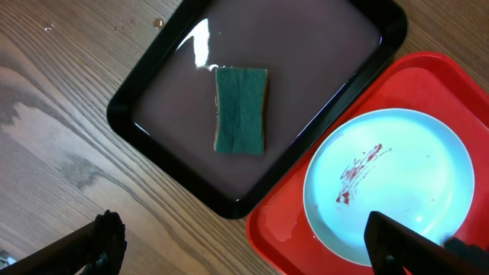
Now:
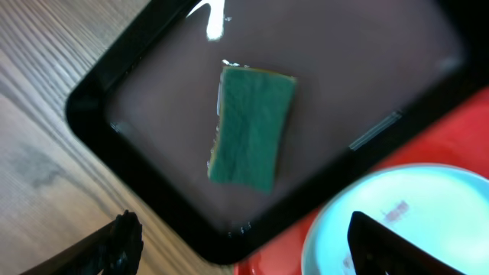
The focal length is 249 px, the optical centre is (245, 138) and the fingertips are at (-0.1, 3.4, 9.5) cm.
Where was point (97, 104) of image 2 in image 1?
[127, 108]
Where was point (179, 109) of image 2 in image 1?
[186, 106]
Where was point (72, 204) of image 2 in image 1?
[110, 197]
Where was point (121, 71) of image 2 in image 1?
[142, 83]
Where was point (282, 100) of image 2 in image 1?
[260, 84]
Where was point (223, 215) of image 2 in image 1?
[230, 184]
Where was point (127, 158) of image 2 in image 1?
[152, 147]
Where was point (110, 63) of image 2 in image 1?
[135, 78]
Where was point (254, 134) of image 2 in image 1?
[244, 112]
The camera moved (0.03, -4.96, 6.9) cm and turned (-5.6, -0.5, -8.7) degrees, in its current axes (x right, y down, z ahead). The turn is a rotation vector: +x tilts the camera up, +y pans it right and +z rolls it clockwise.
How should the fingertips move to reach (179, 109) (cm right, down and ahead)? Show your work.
In image 1: (186, 106)
Lens distortion: small
With the camera's turn undone = (186, 106) rotated by (5.6, 0.5, 8.7) degrees = (195, 72)
Shift in y = 72 - 109 = -37 px
Pixels from centre = 72 - 138 = -66 px
Depth = (focal length · move down - pixels from centre · move ahead) / shift = (249 · (-4.96) - (-66) · 6.9) / (-37) = (-1235.04 - (-455.4)) / (-37) = -779.64 / (-37) = 21.1 cm
Right of the camera = (x - centre x) · depth / focal length = (179 - 245) · 21.1 / 249 = -5.6 cm
Down from the camera = (y - centre y) · depth / focal length = (109 - 138) · 21.1 / 249 = -2.5 cm
Offset = (right, down, depth) - fingertips = (-5.6, -2.5, 21.1) - (-0.1, 3.4, 9.5) = (-5.5, -5.9, 11.6) cm
Between the fingers? no
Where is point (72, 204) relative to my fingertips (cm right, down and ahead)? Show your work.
In image 1: (110, 197)
Lens distortion: small
With the camera's turn undone = (110, 197) rotated by (5.6, 0.5, 8.7) degrees = (109, 151)
Shift in y = 151 - 204 = -53 px
Pixels from centre = 151 - 138 = 13 px
Depth = (focal length · move down - pixels from centre · move ahead) / shift = (249 · (-4.96) - 13 · 6.9) / (-53) = (-1235.04 - 89.7) / (-53) = -1324.74 / (-53) = 25.0 cm
Right of the camera ≈ -17.5 cm
Down from the camera ≈ 6.8 cm
Offset = (right, down, depth) - fingertips = (-17.5, 6.8, 25.0) - (-0.1, 3.4, 9.5) = (-17.4, 3.4, 15.5) cm
Between the fingers? no
